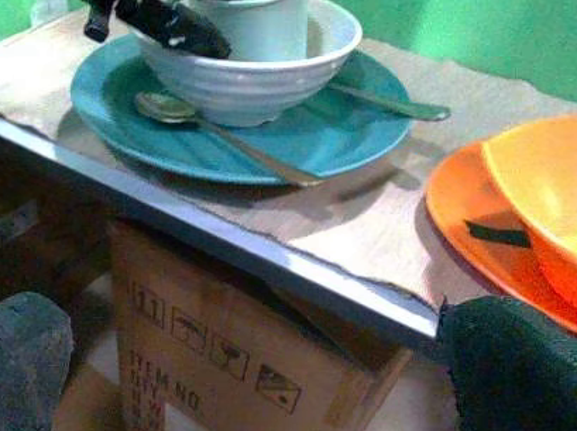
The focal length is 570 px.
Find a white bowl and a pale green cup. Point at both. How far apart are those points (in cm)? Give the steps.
White bowl: pixel (234, 92), depth ≈ 34.5 cm
Pale green cup: pixel (265, 24), depth ≈ 34.5 cm
Offset across the image ≈ 4.5 cm
Depth offset = 34.5 − 34.5 = 0.0 cm
Total distance = √(offset across the image² + depth offset²) = √(4.5² + 0.0²) = 4.5 cm
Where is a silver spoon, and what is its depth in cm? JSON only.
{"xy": [165, 109], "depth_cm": 38.9}
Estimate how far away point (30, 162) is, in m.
0.405
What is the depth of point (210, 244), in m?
0.338
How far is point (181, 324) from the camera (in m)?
0.628
